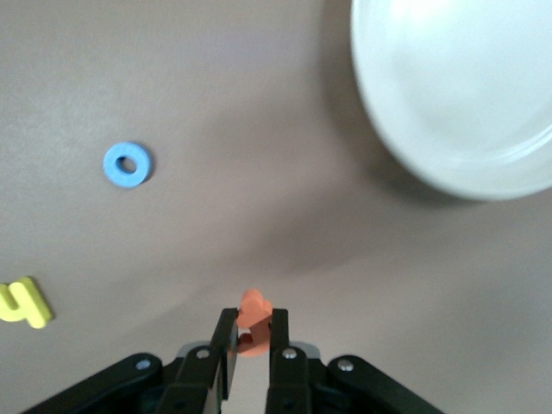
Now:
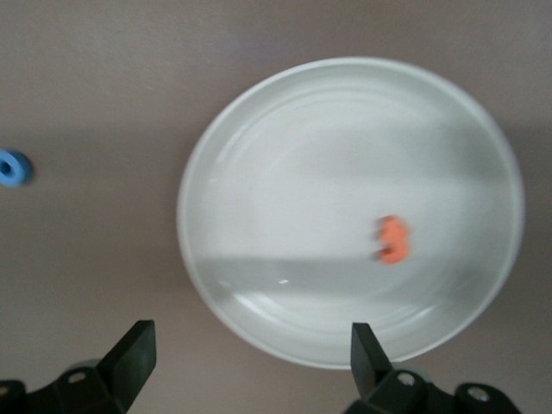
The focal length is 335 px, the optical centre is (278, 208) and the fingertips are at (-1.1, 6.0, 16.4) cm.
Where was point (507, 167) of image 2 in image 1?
out of view
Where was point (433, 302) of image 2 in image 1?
out of view
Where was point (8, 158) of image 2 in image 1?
[126, 149]
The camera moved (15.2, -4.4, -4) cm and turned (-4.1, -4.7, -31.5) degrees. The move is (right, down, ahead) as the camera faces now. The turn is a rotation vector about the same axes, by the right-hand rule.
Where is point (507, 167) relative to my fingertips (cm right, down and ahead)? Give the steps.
Match in image 1: out of view, so can't triangulate
Estimated depth ≈ 17.4 cm
Right of the camera ≈ 12.1 cm
Down from the camera ≈ -2.1 cm
Offset = (right, down, depth) - fingertips = (12.1, -2.1, 17.4) - (-1.1, 6.0, 16.4) = (13.2, -8.1, 1.0) cm
Between the fingers? no
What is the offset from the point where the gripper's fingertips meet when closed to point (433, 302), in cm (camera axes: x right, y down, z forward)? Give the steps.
Match in image 1: out of view, so can't triangulate
Estimated depth ≈ 21.9 cm
Right of the camera = (x - centre x) · depth / focal length = (433 - 278) · 21.9 / 335 = 10.1 cm
Down from the camera = (y - centre y) · depth / focal length = (302 - 208) · 21.9 / 335 = 6.1 cm
Offset = (right, down, depth) - fingertips = (10.1, 6.1, 21.9) - (-1.1, 6.0, 16.4) = (11.2, 0.1, 5.5) cm
Between the fingers? no
